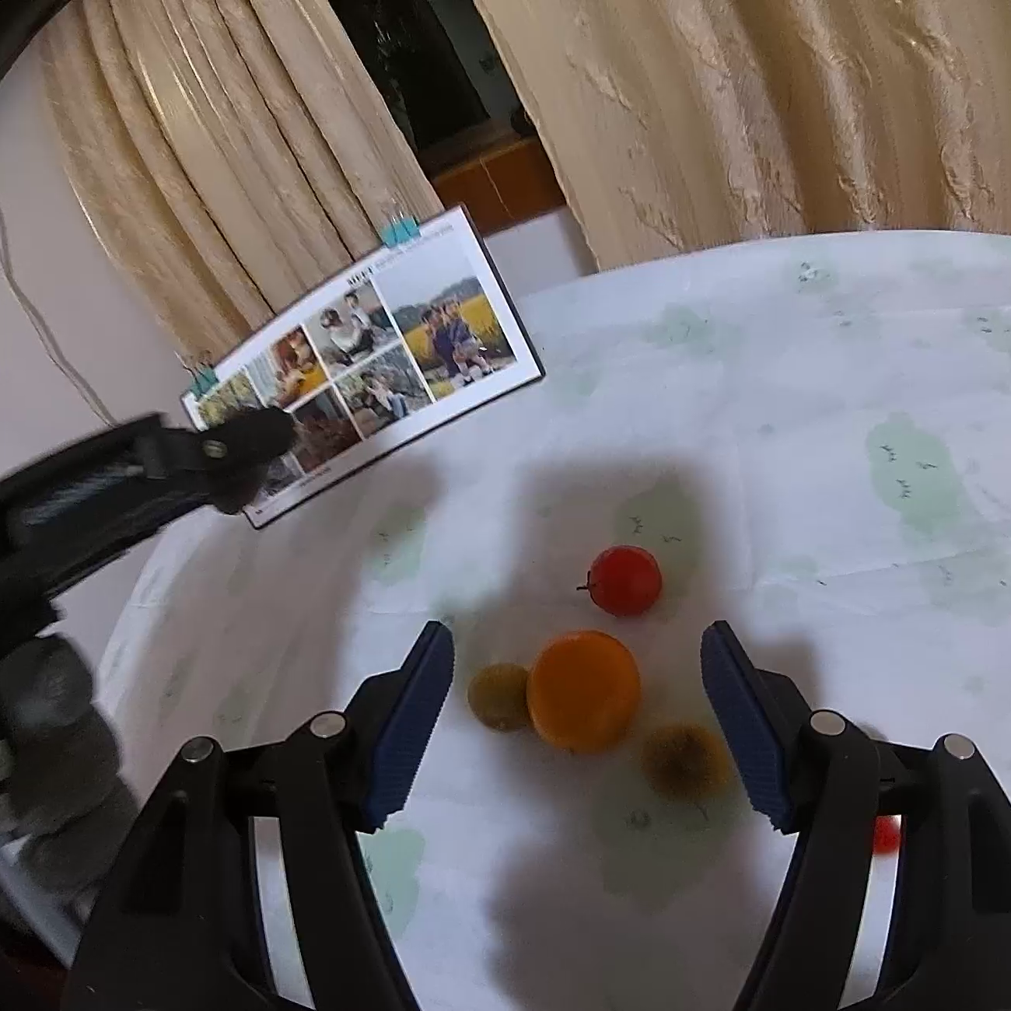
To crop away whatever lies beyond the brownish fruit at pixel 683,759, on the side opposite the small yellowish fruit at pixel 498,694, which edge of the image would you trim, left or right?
right
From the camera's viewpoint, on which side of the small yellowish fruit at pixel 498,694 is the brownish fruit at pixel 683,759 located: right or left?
right
